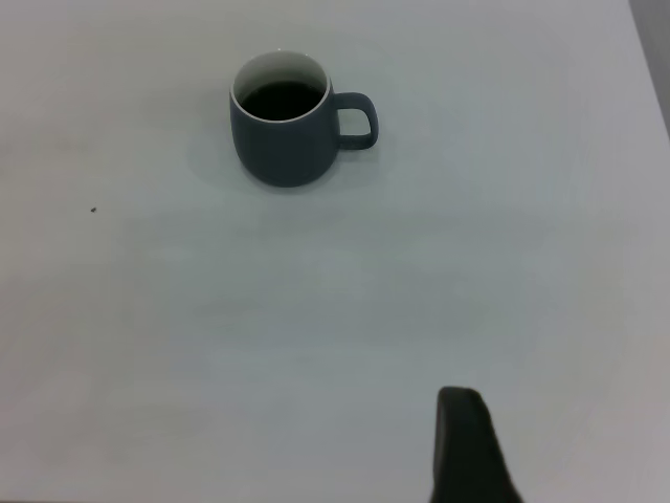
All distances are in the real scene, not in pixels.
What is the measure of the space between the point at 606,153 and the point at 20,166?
1.799 feet

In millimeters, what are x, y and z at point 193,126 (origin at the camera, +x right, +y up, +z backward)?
(-132, 127, -622)

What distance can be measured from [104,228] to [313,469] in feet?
0.906

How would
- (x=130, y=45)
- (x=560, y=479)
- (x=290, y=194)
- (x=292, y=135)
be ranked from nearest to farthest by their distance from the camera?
1. (x=560, y=479)
2. (x=292, y=135)
3. (x=290, y=194)
4. (x=130, y=45)

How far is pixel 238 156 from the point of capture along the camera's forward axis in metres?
0.602

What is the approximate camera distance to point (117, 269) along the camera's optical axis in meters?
0.539

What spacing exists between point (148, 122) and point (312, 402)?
32.5cm

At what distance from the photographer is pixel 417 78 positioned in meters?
0.659

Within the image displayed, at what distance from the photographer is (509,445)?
0.466 metres

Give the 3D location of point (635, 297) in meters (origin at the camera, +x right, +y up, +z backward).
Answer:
(0.253, -0.033, -0.530)

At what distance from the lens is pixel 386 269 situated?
1.776 feet

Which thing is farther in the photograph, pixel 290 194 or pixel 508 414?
pixel 290 194

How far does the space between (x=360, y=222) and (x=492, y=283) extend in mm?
125

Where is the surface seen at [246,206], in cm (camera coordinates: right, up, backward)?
(-7.5, 4.5, -57.3)

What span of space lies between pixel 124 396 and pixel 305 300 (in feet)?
0.516

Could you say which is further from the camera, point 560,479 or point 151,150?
point 151,150

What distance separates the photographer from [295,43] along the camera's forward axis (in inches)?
26.92

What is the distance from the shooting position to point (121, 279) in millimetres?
534

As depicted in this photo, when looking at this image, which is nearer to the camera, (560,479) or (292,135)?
(560,479)

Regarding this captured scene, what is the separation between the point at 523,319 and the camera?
519mm

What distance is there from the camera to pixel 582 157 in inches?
23.86

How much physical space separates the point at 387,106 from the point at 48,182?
1.079 feet

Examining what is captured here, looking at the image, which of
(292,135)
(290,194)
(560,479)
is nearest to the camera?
(560,479)
